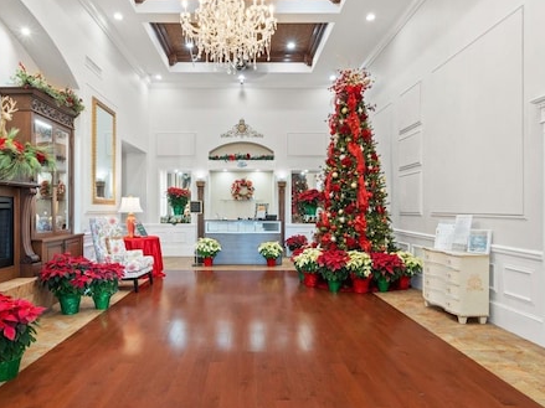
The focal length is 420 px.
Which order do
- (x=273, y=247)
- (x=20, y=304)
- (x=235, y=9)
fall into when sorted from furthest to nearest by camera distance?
(x=273, y=247)
(x=235, y=9)
(x=20, y=304)

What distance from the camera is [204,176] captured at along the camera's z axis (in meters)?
10.8

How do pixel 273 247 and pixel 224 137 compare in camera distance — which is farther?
pixel 224 137

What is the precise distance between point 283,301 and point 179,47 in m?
6.43

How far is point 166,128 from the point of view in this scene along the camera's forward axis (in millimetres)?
10738

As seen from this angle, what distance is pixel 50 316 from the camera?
4596 mm

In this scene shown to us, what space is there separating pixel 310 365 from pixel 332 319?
146 cm

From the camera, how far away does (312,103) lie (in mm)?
11066

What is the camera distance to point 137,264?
6.21m

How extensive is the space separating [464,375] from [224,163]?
8433mm

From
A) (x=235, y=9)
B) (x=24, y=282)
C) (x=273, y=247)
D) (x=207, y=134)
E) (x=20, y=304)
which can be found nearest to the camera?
(x=20, y=304)

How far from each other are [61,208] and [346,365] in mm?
4502

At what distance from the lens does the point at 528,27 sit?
4132 millimetres

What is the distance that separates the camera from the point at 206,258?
8995 millimetres

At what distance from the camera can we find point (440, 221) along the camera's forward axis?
5.81 meters

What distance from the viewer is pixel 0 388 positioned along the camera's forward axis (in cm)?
272

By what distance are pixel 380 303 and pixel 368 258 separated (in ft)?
2.83

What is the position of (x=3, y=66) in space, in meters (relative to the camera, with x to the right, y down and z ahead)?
(-3.36, -1.72, 5.05)

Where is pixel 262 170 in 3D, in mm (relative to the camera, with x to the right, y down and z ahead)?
(-284, -876, 11016)

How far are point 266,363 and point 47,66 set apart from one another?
526cm

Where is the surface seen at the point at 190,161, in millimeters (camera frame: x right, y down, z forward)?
(-2150, -1091, 10742)

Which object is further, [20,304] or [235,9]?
[235,9]

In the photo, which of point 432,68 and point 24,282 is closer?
point 24,282
